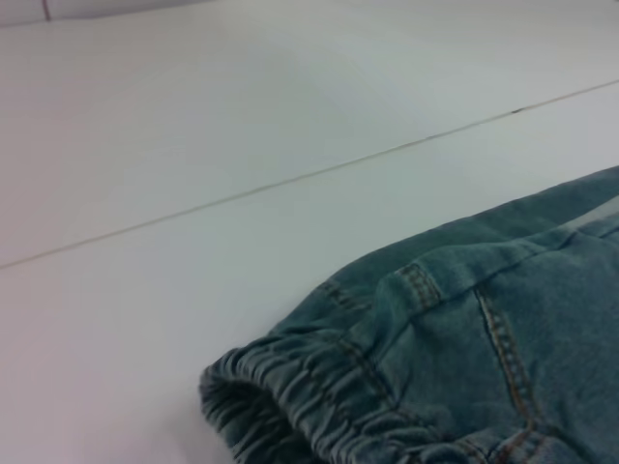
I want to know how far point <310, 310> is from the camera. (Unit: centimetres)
Close to 32.5 centimetres.
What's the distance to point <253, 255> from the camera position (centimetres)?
Looks like 38.9 centimetres.
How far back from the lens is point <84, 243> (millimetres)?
Looks like 399 millimetres.
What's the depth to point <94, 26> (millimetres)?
832 millimetres from the camera.
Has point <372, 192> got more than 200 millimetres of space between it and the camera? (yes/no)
yes
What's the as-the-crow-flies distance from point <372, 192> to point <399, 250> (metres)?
Estimated: 0.093 metres.
